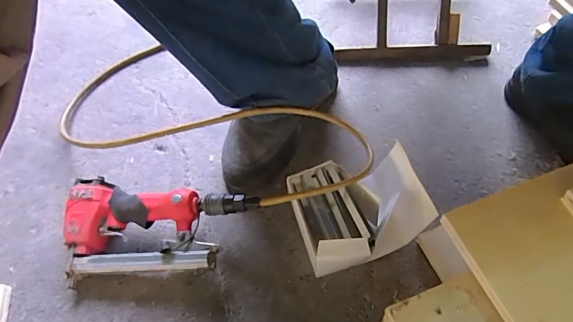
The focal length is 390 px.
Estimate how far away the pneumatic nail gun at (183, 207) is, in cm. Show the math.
Edge pixels: (63, 224), (257, 205)
True size ≈ 25.9 cm
Apparent size = √((257 − 63)² + (224 − 205)²) = 195 px
Depth = focal length × true size / apparent size = 390 × 25.9 / 195 = 51.8 cm
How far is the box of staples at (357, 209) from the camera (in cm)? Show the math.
Edge pixels: (299, 229), (424, 187)
True size ≈ 17.4 cm
Apparent size = √((424 − 299)² + (229 − 187)²) = 132 px
Depth = focal length × true size / apparent size = 390 × 17.4 / 132 = 51.4 cm
